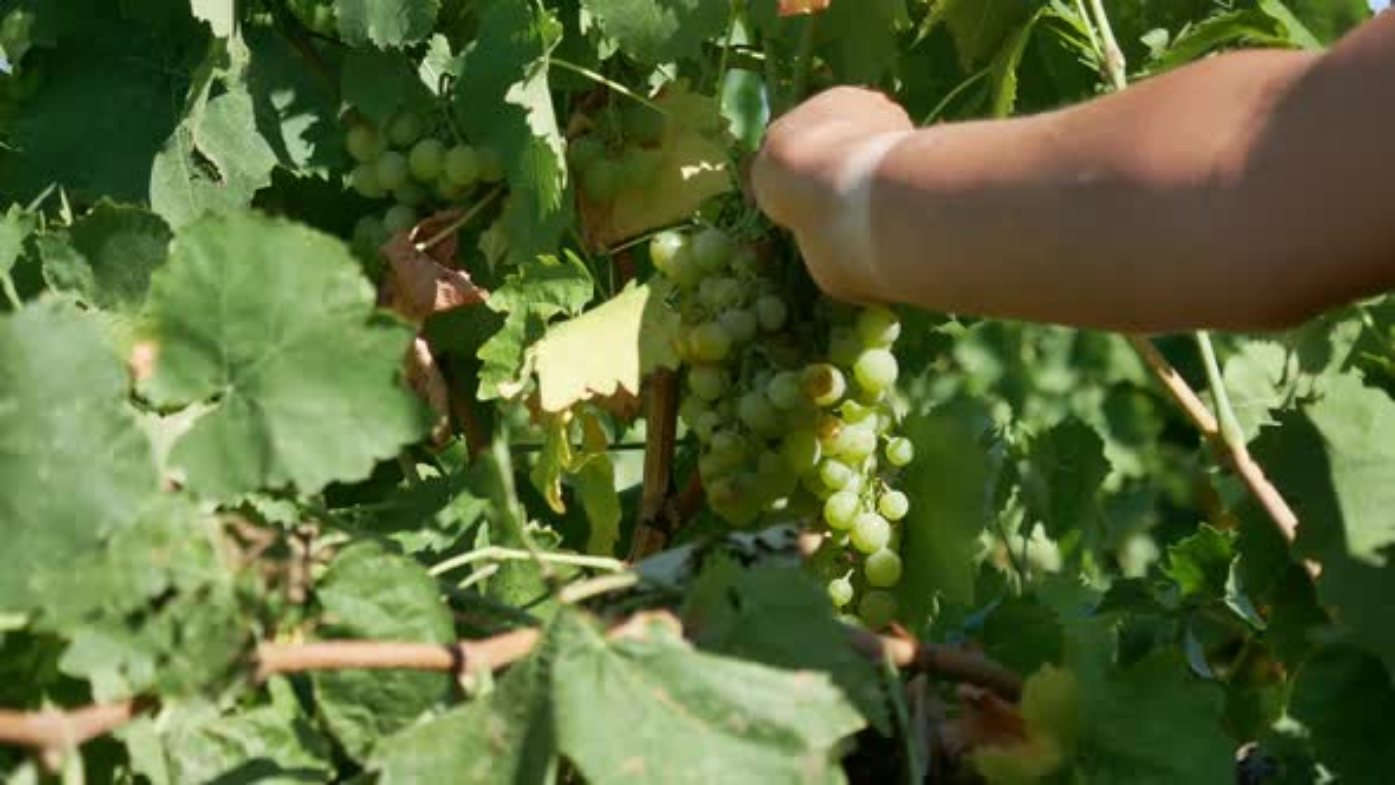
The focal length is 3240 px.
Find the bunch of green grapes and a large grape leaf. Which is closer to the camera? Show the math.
Bunch of green grapes: pixel (793, 410), depth ≈ 153.9 cm
Large grape leaf: pixel (275, 358), depth ≈ 120.0 cm
Depths: 120.0 < 153.9
Answer: large grape leaf
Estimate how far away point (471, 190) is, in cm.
177.5
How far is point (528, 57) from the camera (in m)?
1.660
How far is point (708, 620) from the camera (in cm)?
122.1
